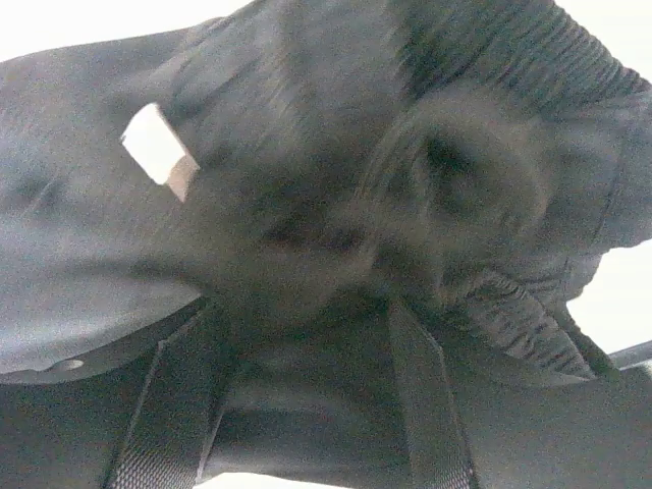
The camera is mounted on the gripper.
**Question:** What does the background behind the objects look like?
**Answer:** The background is a plain, bright white surface.

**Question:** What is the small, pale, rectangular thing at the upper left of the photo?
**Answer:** A white label or tag

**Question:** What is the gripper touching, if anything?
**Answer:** The gripper's fingers appear to be touching a piece of dark fabric.

**Question:** Report the depth value at the white label at [155, 146]. (Unit: mm) Use a full sentence.
**Answer:** The picture puts the white label at [155, 146] at a depth of 109 millimeters.

